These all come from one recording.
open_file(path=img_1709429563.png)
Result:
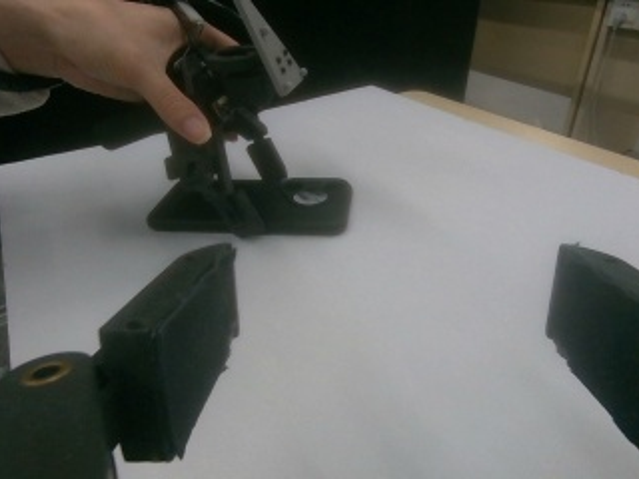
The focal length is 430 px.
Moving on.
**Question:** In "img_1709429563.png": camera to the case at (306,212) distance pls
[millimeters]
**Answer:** 353 millimetres

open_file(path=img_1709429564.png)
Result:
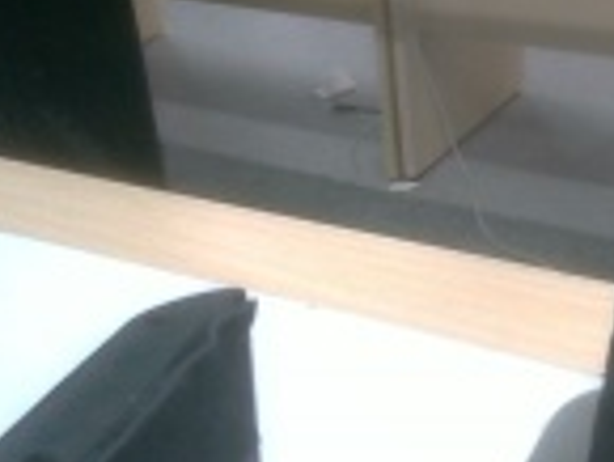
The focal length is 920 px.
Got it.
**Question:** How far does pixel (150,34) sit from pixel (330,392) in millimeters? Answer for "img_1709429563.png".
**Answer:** 244 millimetres

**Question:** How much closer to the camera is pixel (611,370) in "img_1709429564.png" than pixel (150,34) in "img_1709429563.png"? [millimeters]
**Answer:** 85 millimetres

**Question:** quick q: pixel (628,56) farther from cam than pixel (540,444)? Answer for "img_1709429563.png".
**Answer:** yes

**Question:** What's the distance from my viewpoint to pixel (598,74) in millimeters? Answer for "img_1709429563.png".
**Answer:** 1488 millimetres

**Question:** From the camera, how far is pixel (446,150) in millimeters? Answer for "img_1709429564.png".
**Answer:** 2007 millimetres

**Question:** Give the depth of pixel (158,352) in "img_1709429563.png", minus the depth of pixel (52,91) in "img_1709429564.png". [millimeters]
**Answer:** -1572 millimetres

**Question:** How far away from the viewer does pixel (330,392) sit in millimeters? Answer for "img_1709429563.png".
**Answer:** 223 millimetres

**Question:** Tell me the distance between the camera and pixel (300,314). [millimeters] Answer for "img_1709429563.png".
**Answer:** 271 millimetres

